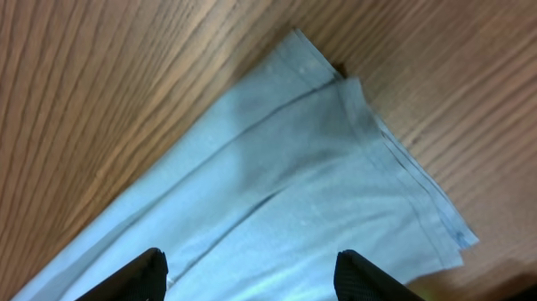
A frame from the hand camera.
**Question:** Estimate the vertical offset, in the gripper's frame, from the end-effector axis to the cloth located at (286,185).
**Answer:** down 4.5 centimetres

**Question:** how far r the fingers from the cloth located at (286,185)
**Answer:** 14.2 centimetres

